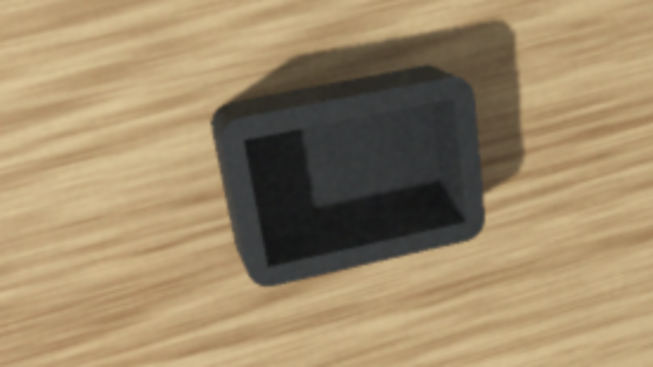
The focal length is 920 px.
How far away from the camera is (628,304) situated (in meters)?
0.423

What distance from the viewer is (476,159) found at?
353 mm

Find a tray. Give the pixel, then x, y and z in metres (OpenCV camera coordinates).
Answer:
(351, 174), at (0.010, -0.003, 0.371)

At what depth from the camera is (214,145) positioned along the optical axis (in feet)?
1.178

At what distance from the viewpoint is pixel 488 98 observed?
0.380m

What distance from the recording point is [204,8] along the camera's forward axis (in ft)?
1.134
